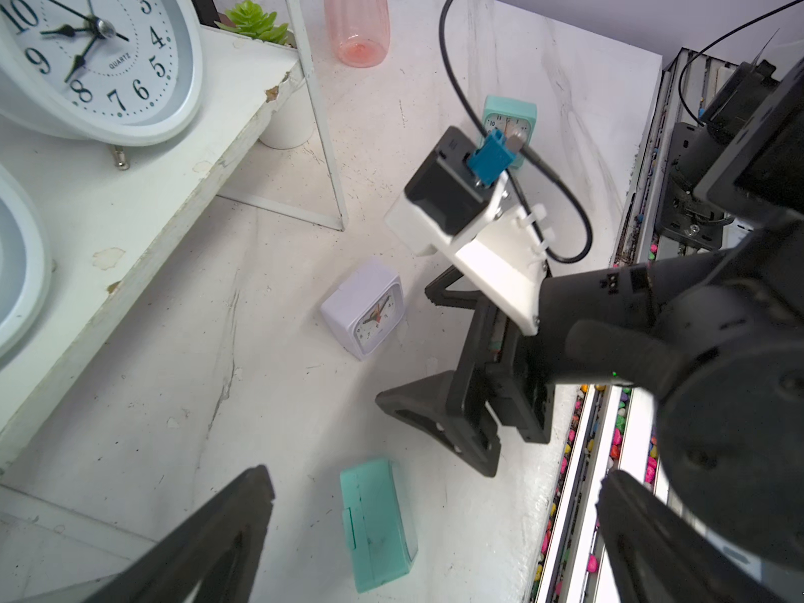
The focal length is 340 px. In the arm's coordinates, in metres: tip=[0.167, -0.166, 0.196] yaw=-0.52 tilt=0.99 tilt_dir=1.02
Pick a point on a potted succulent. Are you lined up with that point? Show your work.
Potted succulent: pixel (234, 19)
Spot straight below the gripper: (427, 499)
Error right in the picture ≈ -0.193 m
Error up in the picture ≈ 0.373 m
Picture right, in the arm's axes = (cos(yaw), sin(yaw)) = (cos(-0.52), sin(-0.52)) = (0.868, -0.497)
Picture up, in the arm's axes = (-sin(yaw), cos(yaw)) = (0.497, 0.868)
Move = error right * picture right + error up * picture up = -0.193 * (0.868, -0.497) + 0.373 * (0.497, 0.868) = (0.018, 0.420) m
Goal = tip + move = (0.167, -0.166) + (0.018, 0.420) = (0.185, 0.254) m
Length of the move = sqrt(0.018^2 + 0.420^2) = 0.420 m
Lined up (within 0.02 m)? 0.420 >= 0.02, so no
